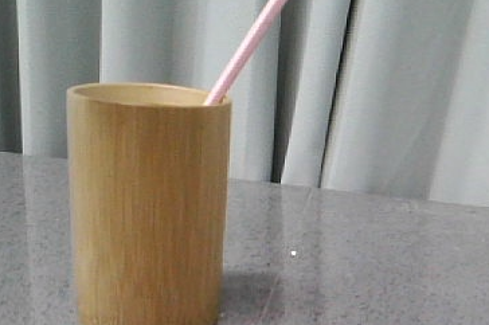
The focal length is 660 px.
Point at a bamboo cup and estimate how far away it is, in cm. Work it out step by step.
Position in the image: (148, 148)
Opposite edges: (71, 214), (225, 214)
Apparent span = 225 − 71 = 154 px
True span ≈ 7.8 cm
Distance = focal length × true span ÷ apparent span = 660 × 7.8 ÷ 154 = 33.4 cm
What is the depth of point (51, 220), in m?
0.526
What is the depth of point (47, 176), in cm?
64.0
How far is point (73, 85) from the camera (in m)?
0.714
